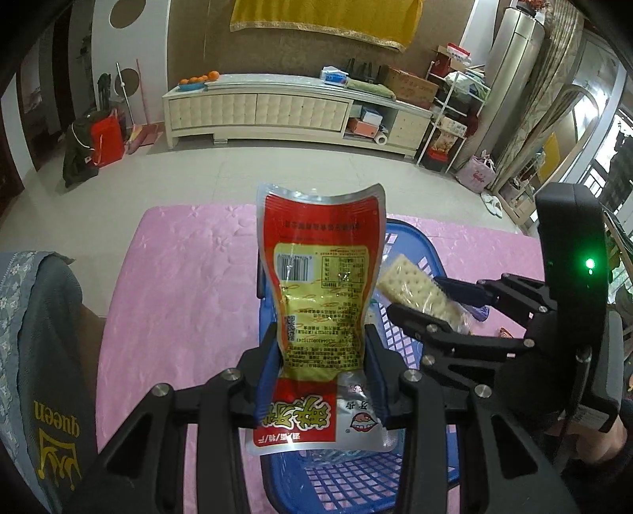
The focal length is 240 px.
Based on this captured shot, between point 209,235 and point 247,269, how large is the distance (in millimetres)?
91

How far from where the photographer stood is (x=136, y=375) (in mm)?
209

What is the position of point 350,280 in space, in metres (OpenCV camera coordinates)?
(0.014, 0.006, 0.107)

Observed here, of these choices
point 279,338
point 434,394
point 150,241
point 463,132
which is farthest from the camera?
point 463,132

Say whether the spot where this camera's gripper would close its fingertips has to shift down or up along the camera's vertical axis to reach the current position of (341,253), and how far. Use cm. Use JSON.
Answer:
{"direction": "up", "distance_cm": 4.0}

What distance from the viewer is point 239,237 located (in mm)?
360

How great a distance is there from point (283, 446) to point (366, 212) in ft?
0.360

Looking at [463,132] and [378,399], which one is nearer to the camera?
[378,399]

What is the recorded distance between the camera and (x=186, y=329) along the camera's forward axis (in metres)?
0.261

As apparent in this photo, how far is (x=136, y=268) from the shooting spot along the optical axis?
11.38 inches

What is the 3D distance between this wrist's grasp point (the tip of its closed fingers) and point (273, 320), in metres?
0.051

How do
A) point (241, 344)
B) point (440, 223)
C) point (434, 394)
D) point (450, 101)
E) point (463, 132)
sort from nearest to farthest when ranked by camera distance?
1. point (434, 394)
2. point (241, 344)
3. point (440, 223)
4. point (450, 101)
5. point (463, 132)

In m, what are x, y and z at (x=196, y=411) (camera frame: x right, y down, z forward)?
(-0.040, 0.048, 0.061)

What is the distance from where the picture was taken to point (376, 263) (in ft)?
0.336

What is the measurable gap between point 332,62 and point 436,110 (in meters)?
0.773

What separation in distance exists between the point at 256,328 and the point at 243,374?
0.717 ft

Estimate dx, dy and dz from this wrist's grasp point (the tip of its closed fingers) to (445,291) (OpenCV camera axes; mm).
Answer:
(103, -13, 48)

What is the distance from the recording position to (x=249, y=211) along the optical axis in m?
0.393

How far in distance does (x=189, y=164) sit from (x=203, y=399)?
1.407 meters

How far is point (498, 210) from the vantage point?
1.503 meters

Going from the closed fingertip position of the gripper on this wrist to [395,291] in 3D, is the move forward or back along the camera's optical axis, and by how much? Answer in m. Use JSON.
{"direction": "forward", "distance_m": 0.038}

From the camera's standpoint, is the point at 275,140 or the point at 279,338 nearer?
the point at 279,338

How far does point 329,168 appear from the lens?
4.260 feet

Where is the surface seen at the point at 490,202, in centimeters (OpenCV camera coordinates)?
(136.3, -50.7, 153.4)

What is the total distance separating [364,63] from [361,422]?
185.3 cm

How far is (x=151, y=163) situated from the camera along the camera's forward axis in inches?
43.15

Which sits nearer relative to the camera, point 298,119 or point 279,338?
point 279,338
